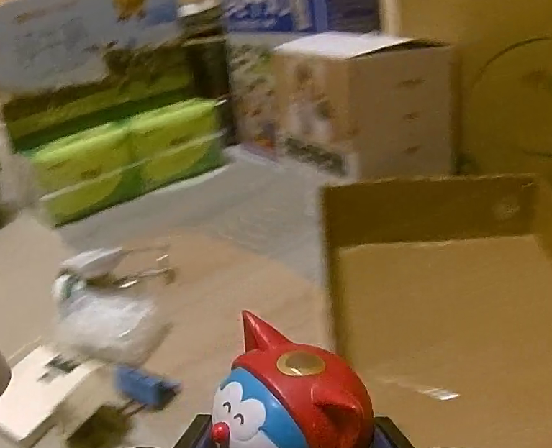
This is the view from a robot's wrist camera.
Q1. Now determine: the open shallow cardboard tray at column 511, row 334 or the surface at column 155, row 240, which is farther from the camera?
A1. the surface at column 155, row 240

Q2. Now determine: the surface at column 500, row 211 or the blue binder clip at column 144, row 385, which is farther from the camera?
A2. the surface at column 500, row 211

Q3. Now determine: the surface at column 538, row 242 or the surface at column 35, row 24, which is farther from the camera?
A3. the surface at column 35, row 24

